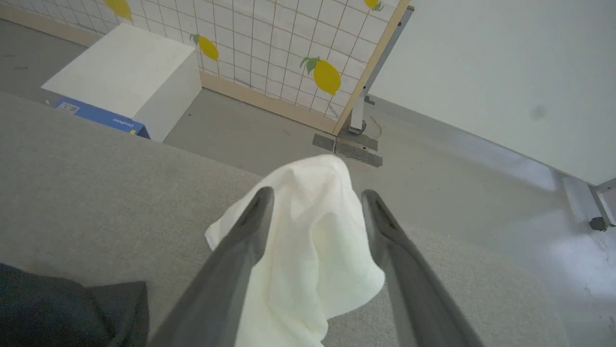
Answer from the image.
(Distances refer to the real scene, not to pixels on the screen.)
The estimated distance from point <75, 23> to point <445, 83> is forty-six inches.
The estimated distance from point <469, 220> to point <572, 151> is twenty inches.
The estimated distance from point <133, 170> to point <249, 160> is eighteen inches.
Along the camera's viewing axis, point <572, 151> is thirty-three inches out.
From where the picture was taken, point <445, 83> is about thirty inches away.
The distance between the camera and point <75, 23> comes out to twenty-seven inches.
